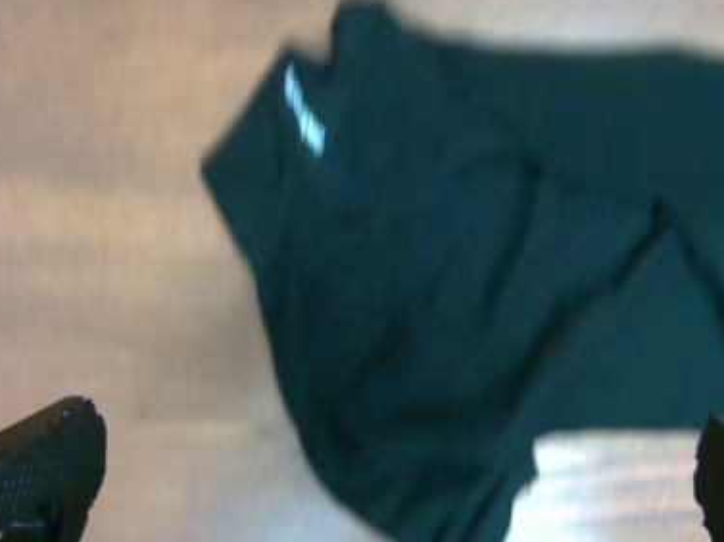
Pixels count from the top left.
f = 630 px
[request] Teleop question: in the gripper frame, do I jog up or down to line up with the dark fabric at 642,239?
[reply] down
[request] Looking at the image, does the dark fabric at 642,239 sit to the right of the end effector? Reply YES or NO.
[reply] YES.
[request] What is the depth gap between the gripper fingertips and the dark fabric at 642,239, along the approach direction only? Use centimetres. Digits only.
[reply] 33.6
